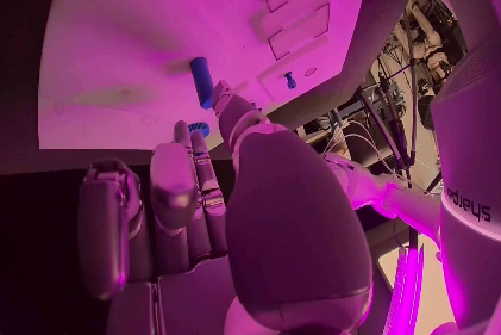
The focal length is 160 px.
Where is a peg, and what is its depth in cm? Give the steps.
Position in the image: (201, 82)
Edges: (196, 57), (210, 108)
Apparent size = √((210 - 196)² + (108 - 57)²) = 53 px
Actual size ≈ 4.4 cm
Distance = focal length × actual size / apparent size = 160 × 4.4 / 53 = 13.3 cm
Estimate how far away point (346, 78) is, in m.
0.351
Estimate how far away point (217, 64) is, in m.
0.165
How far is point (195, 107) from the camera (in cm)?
22.7
